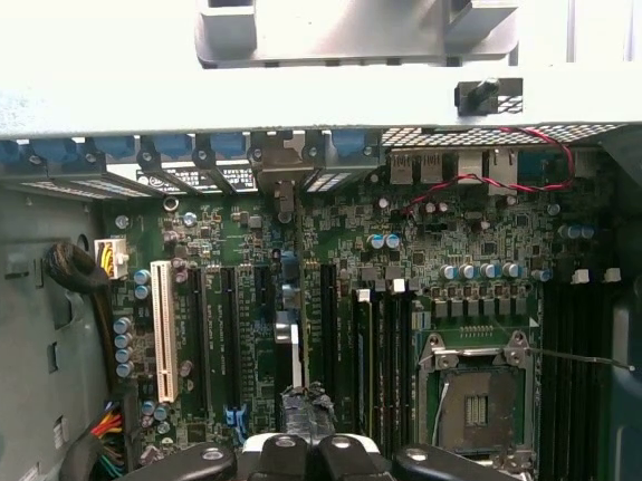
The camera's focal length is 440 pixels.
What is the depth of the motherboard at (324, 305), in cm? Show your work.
True span ~ 27.6 cm
Endpoints: (113, 295), (543, 316)
Apparent span = sqrt((543 - 113)**2 + (316 - 295)**2) = 431 px
Distance from the camera = focal length * true span / apparent span = 440 * 27.6 / 431 = 28.2 cm
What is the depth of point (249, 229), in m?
0.273
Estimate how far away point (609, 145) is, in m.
0.224
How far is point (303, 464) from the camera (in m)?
0.098
